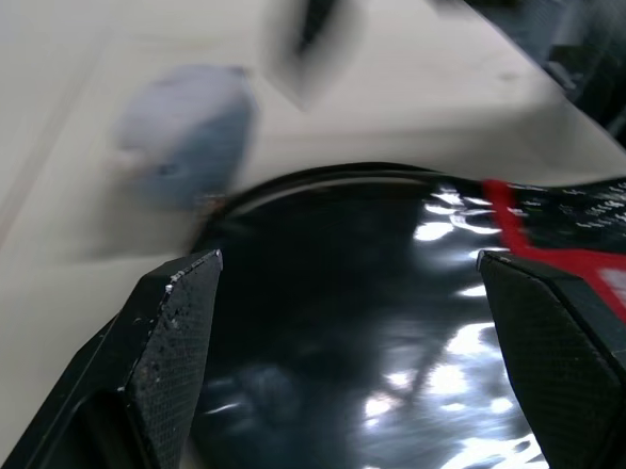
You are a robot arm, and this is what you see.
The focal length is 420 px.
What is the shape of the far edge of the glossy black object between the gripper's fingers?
The far edge is curved.

Of the surface at <196, 207> and the surface at <453, 443>, which one is farther from the camera?
The surface at <196, 207>.

How far apart, point to point, are the grey fluffy charm at <188, 134> and the surface at <250, 193>? Give it in millimetres.
Around 42 millimeters.

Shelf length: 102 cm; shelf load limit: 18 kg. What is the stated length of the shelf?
The stated length of the shelf is 102 cm.

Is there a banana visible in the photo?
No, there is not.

Is the grey fluffy charm at <188, 134> farther from the camera than the surface at <247, 377>? Return a boolean.
True

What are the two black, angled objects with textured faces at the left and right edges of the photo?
Gripper fingers

How far from the surface at <453, 443> is the surface at <294, 192>? Give it in millimetres.
Around 134 millimeters.

